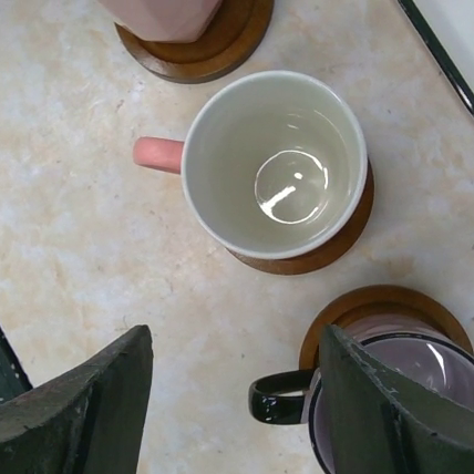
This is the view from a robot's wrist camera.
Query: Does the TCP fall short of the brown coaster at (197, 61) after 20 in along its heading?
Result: No.
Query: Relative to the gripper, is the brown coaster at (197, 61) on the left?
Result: Yes.
